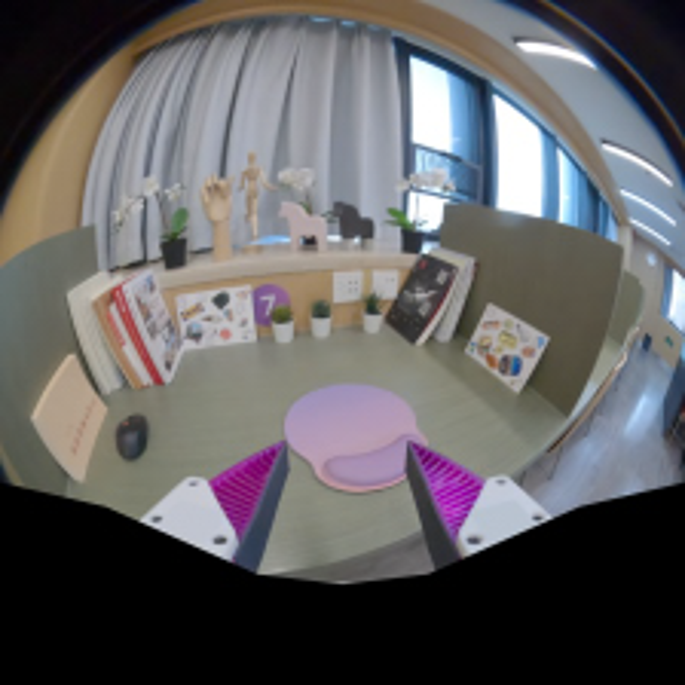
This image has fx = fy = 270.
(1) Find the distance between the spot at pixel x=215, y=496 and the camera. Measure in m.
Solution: Roughly 0.085 metres.
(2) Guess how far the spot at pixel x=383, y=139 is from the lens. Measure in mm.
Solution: I'd say 912 millimetres.
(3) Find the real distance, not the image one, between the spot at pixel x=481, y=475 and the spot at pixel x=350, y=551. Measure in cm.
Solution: Somewhere around 23.4 centimetres.
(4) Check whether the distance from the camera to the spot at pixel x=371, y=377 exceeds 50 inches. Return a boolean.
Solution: false
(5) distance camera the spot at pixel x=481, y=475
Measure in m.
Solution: 0.341 metres.
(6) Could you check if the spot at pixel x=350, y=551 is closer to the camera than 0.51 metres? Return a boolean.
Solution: true
